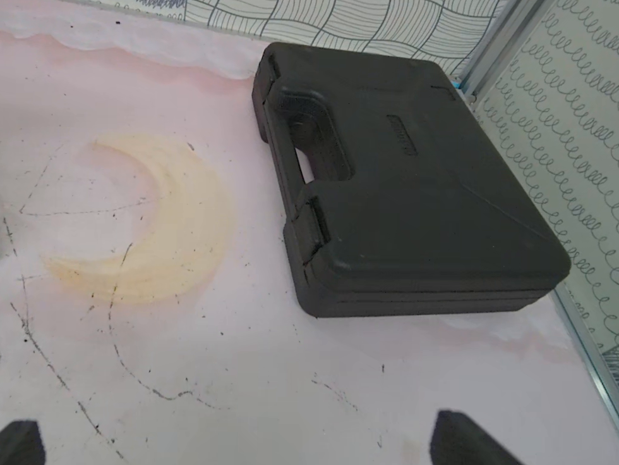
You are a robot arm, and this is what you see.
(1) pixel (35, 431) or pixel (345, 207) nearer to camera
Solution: pixel (35, 431)
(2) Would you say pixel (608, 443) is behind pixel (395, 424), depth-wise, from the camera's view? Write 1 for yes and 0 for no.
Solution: 1
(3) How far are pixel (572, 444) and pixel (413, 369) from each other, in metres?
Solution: around 0.109 m
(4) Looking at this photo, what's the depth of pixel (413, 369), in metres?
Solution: around 0.315 m
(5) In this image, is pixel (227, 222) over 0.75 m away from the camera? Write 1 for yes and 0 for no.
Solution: 0
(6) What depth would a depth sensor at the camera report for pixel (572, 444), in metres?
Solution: around 0.326 m
